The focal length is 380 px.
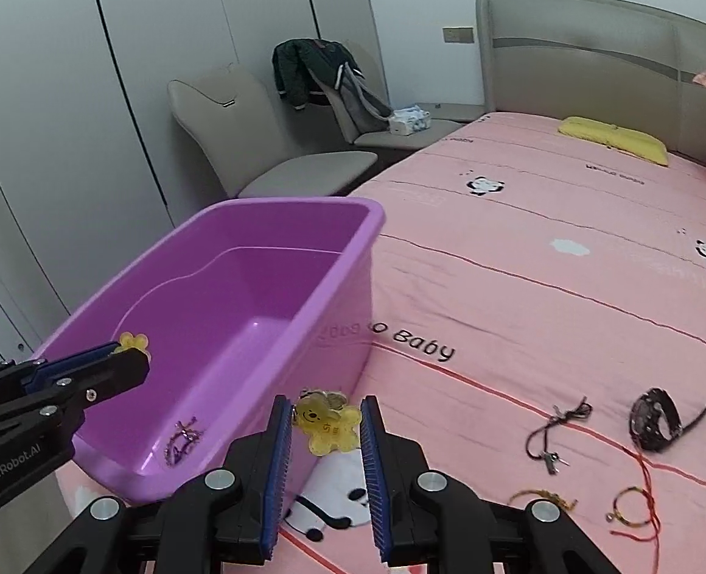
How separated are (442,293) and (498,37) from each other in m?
1.512

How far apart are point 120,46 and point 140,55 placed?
0.091 m

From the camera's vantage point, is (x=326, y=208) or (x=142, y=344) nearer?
(x=142, y=344)

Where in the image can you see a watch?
(653, 418)

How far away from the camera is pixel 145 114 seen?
105.5cm

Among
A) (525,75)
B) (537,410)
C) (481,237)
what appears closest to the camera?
(537,410)

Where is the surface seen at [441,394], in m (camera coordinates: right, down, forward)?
(0.100, 0.117, 0.395)

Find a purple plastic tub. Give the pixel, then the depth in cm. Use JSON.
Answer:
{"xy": [260, 225], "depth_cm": 46.5}

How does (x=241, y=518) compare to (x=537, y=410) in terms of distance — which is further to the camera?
(x=537, y=410)

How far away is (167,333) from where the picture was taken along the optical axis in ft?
1.341

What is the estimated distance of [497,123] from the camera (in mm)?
1351

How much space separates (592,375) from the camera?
1.251ft

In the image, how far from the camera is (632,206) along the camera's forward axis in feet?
2.363

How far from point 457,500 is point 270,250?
439 millimetres

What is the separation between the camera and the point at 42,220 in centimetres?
87.0

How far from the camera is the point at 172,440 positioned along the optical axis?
1.236 feet

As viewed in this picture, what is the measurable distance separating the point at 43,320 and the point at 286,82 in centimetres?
155.1

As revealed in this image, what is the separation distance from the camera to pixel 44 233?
88.6 centimetres

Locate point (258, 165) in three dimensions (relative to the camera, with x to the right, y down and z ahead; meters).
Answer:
(-0.333, -0.445, 1.274)

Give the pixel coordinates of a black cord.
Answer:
(571,415)
